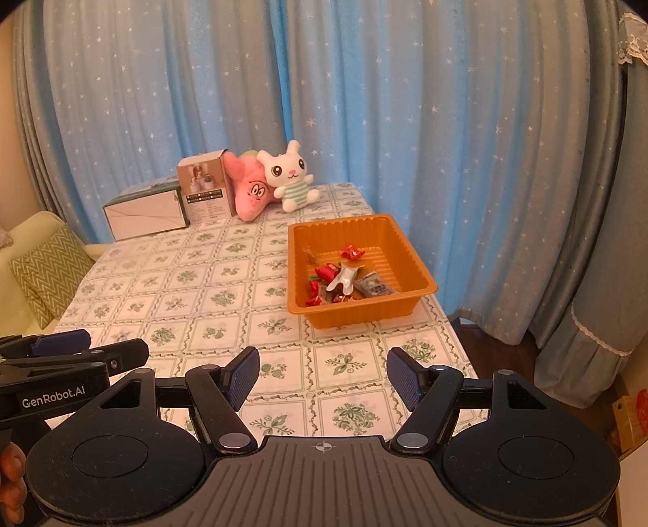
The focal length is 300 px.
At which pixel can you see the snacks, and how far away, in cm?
(344,278), 50.0 cm

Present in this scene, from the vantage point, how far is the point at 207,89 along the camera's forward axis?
0.848 meters

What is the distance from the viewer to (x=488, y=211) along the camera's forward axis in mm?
1011

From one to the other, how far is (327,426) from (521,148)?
107.1 cm

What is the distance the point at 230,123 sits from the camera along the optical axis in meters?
0.926

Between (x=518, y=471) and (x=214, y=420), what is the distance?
6.7 centimetres

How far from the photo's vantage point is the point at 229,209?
0.813 m

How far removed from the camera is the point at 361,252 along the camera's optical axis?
0.590 meters

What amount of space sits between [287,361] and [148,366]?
228 mm

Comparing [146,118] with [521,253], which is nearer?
[146,118]

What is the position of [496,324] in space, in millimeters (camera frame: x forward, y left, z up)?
(1243, -811, -204)

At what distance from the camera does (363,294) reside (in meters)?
0.504

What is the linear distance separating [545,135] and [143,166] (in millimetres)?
1538

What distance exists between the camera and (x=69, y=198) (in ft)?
3.801

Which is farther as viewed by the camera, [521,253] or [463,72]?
[521,253]

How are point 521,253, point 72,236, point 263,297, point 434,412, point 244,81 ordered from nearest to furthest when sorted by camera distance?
1. point 434,412
2. point 263,297
3. point 244,81
4. point 521,253
5. point 72,236

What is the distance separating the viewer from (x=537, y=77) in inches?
25.48

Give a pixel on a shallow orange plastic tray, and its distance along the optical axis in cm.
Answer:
(421, 280), 44.0 cm

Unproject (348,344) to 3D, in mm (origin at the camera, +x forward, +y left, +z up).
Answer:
(425, -36, -91)
